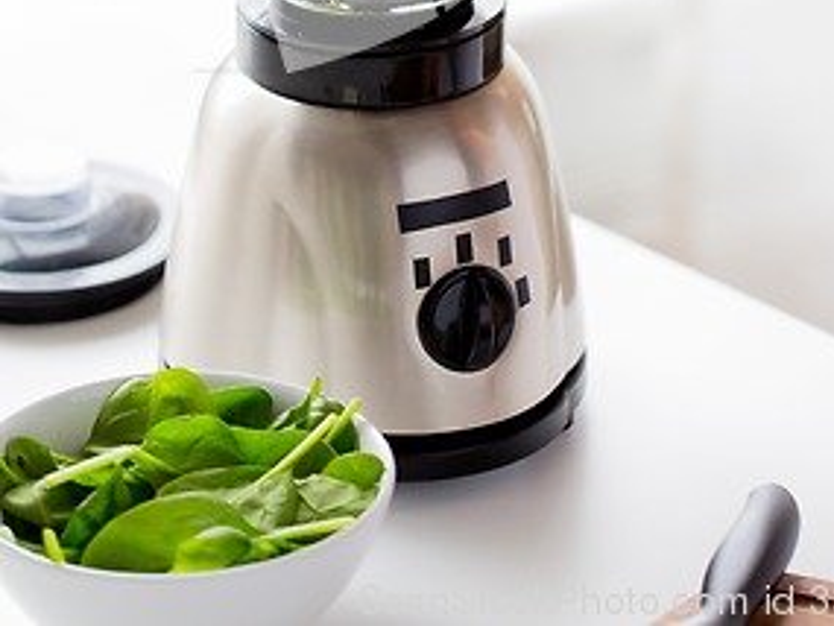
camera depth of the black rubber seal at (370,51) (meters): 1.41
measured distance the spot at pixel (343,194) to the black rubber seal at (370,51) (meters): 0.06
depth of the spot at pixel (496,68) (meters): 1.45
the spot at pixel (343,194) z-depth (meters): 1.41
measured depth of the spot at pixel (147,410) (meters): 1.34
